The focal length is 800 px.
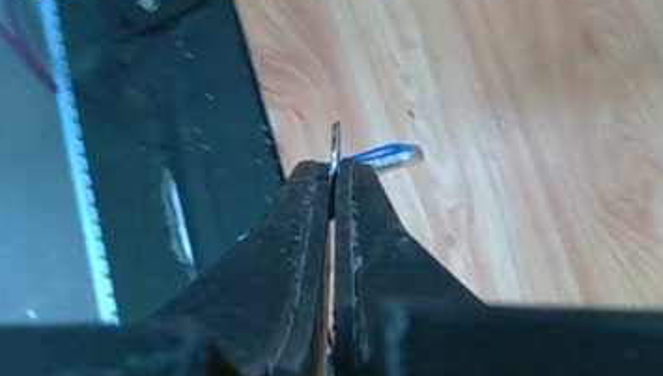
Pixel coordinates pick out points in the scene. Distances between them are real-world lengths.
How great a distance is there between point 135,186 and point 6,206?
3.88 inches

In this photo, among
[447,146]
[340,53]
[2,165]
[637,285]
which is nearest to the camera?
[637,285]

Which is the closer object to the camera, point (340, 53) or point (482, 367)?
point (482, 367)

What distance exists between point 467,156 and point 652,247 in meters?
0.094

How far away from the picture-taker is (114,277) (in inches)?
18.31

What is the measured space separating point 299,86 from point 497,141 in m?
0.114

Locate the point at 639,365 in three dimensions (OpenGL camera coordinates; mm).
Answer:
(13, -7, -34)

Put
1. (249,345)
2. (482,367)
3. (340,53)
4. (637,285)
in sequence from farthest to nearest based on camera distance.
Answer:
(340,53), (637,285), (249,345), (482,367)

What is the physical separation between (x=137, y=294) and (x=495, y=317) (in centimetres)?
44.0

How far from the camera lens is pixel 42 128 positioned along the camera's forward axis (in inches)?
19.69

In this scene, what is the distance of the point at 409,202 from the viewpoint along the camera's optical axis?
409mm

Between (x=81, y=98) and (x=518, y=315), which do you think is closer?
(x=518, y=315)

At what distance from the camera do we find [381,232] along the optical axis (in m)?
0.109

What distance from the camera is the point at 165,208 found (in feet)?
1.499

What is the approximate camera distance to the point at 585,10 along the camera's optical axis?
1.256ft

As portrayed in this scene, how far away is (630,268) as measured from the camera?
1.202ft

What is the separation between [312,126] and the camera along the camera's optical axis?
1.423 feet

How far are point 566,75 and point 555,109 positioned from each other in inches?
0.68

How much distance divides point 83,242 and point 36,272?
3.8 cm

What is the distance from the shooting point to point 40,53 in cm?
50.8

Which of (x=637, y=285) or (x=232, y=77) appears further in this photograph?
(x=232, y=77)

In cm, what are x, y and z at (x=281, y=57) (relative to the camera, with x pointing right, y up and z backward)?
(-2.8, 7.4, -44.5)

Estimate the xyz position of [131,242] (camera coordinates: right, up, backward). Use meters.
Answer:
(-0.113, -0.030, -0.463)
